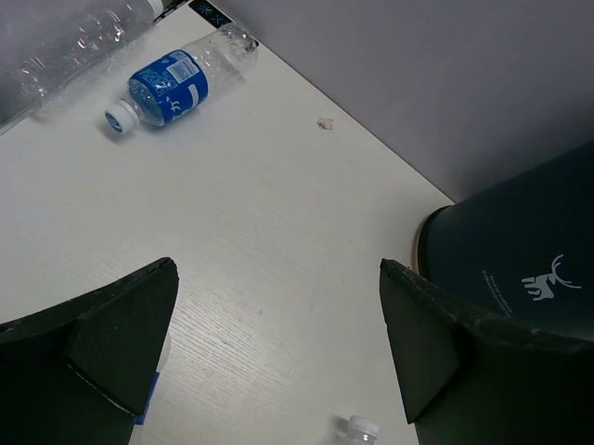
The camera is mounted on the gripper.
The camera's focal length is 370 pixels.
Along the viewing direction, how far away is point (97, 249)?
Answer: approximately 359mm
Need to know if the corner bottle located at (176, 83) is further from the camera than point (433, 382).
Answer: yes
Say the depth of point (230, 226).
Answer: approximately 430mm
